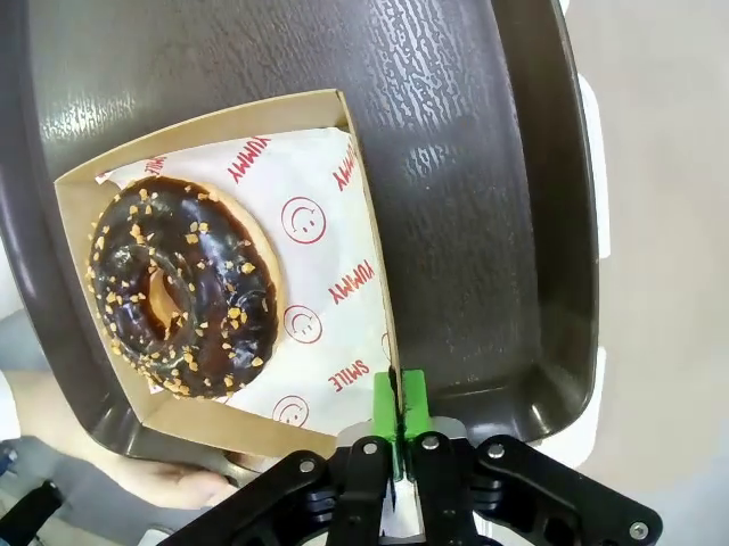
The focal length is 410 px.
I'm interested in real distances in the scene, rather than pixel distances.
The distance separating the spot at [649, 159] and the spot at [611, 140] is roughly 5.7 centimetres.
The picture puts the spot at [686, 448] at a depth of 47.5 centimetres.
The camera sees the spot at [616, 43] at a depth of 31.7 centimetres.
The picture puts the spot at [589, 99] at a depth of 33.7 centimetres.
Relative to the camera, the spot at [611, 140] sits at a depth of 34.9 centimetres.
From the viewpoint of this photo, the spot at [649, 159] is 35.3 centimetres away.
